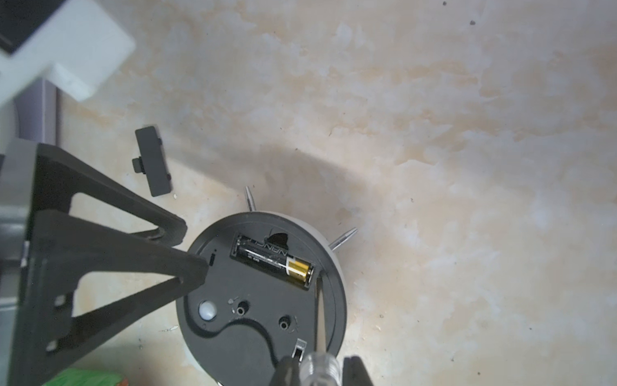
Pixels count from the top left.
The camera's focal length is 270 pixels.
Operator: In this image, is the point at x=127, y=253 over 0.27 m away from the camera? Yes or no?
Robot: no
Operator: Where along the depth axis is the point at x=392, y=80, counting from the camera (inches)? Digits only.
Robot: 7.9
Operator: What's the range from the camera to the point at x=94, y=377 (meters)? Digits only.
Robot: 0.241
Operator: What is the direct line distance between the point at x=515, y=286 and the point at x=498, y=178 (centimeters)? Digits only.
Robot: 7.3
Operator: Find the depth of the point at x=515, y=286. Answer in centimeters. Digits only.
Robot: 18.9
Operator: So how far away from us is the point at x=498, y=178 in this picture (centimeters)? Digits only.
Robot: 18.8
